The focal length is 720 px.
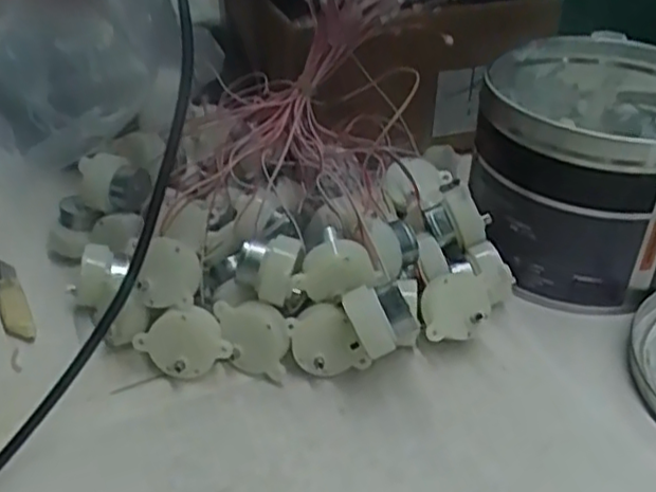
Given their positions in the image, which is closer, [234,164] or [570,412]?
[570,412]

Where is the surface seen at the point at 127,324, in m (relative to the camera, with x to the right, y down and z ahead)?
(-0.092, 0.036, 0.335)

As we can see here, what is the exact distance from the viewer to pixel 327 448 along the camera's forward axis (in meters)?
0.305

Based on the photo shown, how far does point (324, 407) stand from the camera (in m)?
0.323

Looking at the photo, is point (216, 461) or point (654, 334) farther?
point (654, 334)

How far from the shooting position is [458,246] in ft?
1.232

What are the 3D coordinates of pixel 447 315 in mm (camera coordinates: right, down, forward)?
(56, 33, 335)

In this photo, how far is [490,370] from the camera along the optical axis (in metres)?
0.340

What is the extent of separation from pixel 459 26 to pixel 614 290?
7.62 inches

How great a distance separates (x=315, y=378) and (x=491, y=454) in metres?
0.085

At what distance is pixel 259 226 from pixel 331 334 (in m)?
0.064

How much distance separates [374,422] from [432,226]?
10.9 centimetres

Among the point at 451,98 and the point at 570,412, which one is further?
the point at 451,98

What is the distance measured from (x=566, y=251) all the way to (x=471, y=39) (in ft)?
0.564

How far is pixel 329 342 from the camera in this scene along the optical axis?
12.85 inches

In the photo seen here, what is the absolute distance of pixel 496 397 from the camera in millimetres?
328

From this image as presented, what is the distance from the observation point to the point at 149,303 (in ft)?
1.083

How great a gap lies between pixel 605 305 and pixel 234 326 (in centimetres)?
19.0

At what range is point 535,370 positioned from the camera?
33.9 cm

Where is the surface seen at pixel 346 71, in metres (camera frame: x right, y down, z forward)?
(0.011, -0.099, 0.407)

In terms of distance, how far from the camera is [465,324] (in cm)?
33.7

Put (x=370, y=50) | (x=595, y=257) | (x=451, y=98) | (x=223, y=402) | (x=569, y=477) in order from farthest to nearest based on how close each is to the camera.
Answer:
1. (x=451, y=98)
2. (x=370, y=50)
3. (x=595, y=257)
4. (x=223, y=402)
5. (x=569, y=477)

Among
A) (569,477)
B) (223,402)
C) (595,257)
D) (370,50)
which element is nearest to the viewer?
(569,477)
